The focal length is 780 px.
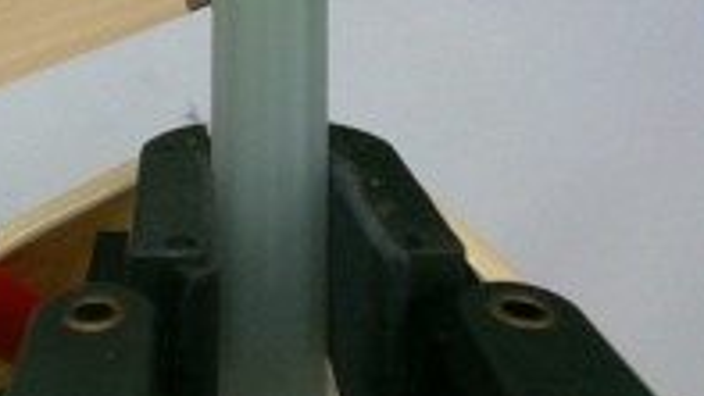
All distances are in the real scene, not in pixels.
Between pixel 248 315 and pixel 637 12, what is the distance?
1.117 ft

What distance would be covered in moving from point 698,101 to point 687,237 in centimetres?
7.6

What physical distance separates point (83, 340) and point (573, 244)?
24.4cm

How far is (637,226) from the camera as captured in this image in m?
0.301

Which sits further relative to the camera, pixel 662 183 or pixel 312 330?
pixel 662 183

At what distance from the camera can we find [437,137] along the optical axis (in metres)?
0.307

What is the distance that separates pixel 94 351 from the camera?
0.064 meters

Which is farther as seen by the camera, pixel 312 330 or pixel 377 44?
pixel 377 44

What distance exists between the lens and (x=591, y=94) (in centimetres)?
34.1

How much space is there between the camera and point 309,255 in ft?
0.298

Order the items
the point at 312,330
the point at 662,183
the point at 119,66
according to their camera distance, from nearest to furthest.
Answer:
the point at 312,330
the point at 119,66
the point at 662,183

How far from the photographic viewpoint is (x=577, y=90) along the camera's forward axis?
1.116ft

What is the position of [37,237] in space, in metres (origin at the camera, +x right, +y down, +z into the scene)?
(-0.043, 0.006, 0.102)

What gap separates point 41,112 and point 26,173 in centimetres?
2.9

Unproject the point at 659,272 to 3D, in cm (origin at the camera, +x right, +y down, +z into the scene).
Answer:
(10.1, 2.4, 29.0)

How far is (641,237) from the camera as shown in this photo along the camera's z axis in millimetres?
298

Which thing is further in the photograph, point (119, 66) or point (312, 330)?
point (119, 66)

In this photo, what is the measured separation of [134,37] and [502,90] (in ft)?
0.499

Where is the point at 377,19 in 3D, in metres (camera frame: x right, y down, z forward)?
(0.010, -0.079, 0.345)

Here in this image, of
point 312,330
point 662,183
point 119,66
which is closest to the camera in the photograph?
point 312,330

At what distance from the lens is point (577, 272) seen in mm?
282

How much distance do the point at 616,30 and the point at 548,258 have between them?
0.463ft

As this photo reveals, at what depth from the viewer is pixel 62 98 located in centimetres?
28.0
